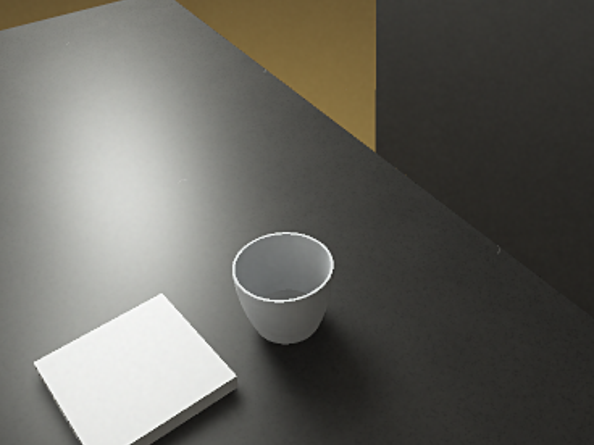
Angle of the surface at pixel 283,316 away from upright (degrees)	7°
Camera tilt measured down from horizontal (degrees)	39°
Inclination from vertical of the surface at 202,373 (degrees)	90°
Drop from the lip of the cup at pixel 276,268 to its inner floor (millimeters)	40 millimetres
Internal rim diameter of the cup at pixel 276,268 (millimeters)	56 millimetres
